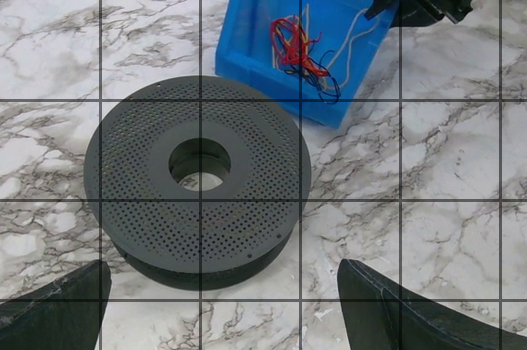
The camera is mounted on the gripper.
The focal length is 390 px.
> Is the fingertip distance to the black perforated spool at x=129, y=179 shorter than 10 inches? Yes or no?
yes
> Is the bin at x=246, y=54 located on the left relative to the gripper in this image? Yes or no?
no
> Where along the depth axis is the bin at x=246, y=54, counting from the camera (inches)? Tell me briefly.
17.0 inches.
